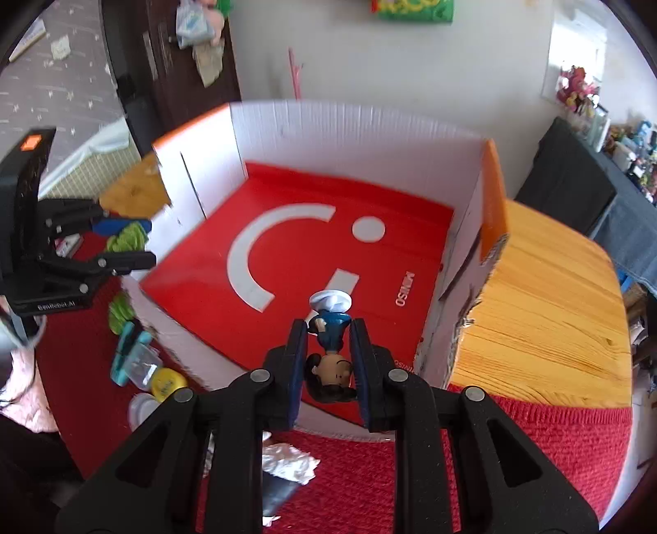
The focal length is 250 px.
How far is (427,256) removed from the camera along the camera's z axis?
22.1 cm

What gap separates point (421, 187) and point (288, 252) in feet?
0.468

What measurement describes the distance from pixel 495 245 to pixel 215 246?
244 mm

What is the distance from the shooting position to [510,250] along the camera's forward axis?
0.760 ft

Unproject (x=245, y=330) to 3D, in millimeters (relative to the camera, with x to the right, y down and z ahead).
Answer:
(-63, 53, 185)

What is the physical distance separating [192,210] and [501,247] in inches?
11.35

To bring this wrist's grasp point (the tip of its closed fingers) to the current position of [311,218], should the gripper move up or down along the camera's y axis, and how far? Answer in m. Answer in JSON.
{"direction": "up", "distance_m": 0.083}

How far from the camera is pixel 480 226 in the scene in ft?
0.454

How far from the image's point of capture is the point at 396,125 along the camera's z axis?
0.197m

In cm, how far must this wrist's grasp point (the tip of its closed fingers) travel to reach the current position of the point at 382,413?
6.8

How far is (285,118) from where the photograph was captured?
23.8cm

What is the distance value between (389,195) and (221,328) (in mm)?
202

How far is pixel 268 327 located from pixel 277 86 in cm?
158.0

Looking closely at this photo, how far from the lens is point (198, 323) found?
187 millimetres

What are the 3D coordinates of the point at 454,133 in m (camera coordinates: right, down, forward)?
(0.106, -0.107, 0.173)

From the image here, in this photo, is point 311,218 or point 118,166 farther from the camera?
point 118,166

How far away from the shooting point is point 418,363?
0.162 m

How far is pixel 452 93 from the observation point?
0.864 metres

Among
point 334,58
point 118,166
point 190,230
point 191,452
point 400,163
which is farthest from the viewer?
point 334,58

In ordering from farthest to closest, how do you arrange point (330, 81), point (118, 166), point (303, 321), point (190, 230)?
point (330, 81)
point (118, 166)
point (190, 230)
point (303, 321)

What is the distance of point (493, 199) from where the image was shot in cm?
11.3

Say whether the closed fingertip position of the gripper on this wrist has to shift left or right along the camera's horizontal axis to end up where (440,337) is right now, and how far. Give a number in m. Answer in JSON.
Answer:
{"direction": "right", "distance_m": 0.076}

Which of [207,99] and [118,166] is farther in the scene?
[207,99]

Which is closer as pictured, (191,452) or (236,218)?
(191,452)

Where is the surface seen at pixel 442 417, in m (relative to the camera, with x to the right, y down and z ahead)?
(0.036, 0.048, 0.062)

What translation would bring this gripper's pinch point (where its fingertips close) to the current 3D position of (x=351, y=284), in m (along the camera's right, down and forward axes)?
(0.019, -0.018, 0.080)

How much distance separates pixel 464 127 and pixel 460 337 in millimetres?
1231
